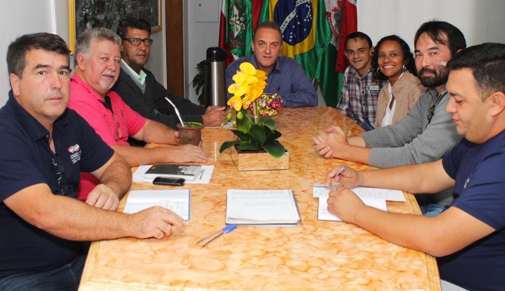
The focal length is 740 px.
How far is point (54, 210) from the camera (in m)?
2.15
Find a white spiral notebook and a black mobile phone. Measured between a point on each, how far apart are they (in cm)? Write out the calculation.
White spiral notebook: at (262, 208), depth ≈ 225.5 cm
Black mobile phone: at (168, 181), depth ≈ 249.1 cm
Difference across the image ≈ 32.1 cm
Depth difference = 249.1 − 225.5 = 23.6 cm
Distance = √(difference across the image² + depth difference²) = √(32.1² + 23.6²) = 39.8 cm
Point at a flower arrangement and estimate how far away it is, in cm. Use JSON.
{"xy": [244, 123], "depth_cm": 274.3}
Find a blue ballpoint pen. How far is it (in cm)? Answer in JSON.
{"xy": [216, 234], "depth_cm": 210.2}
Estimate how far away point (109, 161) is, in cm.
265.0
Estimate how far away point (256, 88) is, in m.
2.61
